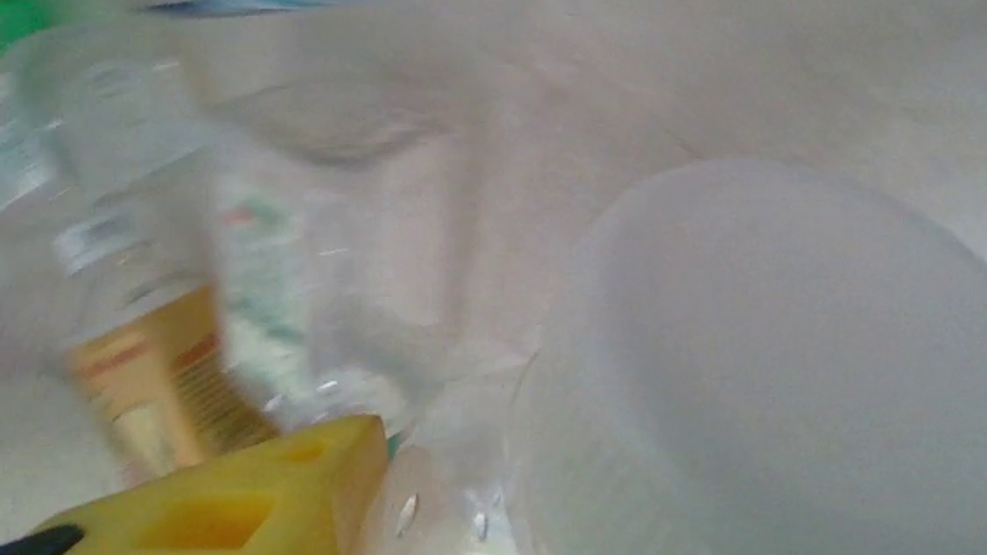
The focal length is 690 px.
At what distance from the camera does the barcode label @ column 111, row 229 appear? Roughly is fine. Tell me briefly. The depth of the barcode label @ column 111, row 229 is 0.28 m.
